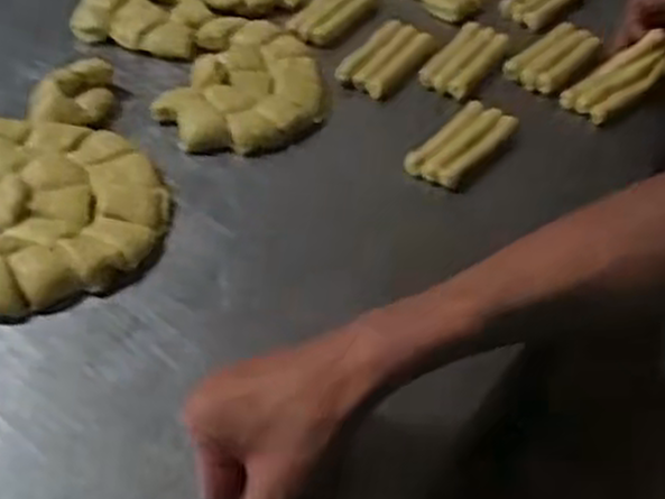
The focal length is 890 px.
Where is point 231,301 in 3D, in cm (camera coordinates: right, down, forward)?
(-6.5, 3.3, 56.8)

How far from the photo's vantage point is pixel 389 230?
0.64m

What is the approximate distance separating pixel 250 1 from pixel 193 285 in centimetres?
32.7

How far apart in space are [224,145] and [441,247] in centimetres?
17.4

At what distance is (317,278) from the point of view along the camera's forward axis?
0.60 m

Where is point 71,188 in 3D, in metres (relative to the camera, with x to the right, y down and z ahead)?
(-0.177, -0.041, 0.600)

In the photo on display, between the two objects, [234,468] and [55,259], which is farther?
[55,259]

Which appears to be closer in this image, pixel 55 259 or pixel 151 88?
pixel 55 259

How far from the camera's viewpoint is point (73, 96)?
2.159 ft

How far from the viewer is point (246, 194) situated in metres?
0.63

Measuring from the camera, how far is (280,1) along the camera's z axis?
31.26 inches

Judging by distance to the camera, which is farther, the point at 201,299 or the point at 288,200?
the point at 288,200

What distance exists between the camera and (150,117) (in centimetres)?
67.0

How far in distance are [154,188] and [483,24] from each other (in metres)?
0.35

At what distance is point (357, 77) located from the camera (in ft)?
2.36

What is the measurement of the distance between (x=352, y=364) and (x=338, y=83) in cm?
34.6

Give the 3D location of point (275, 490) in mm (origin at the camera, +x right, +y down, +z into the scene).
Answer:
(-27, 112, 416)

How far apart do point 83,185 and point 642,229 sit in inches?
14.28

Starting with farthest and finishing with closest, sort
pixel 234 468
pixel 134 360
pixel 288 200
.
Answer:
1. pixel 288 200
2. pixel 134 360
3. pixel 234 468

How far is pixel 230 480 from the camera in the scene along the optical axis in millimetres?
441

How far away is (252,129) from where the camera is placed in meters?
0.66

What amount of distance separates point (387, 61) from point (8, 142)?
0.996 feet

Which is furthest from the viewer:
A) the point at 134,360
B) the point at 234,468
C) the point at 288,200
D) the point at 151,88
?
the point at 151,88
